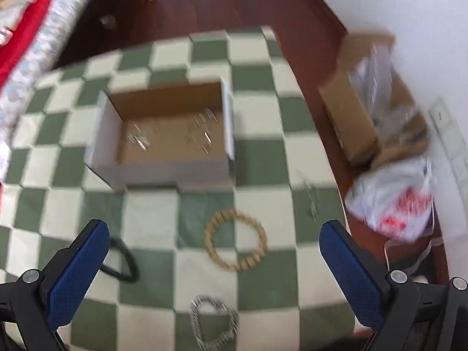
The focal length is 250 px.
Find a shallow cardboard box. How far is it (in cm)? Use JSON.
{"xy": [152, 167], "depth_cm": 29.4}
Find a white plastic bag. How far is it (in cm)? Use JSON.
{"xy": [392, 199], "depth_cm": 57.2}
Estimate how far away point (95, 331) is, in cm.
24.6
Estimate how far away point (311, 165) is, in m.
0.341
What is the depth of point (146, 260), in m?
0.295
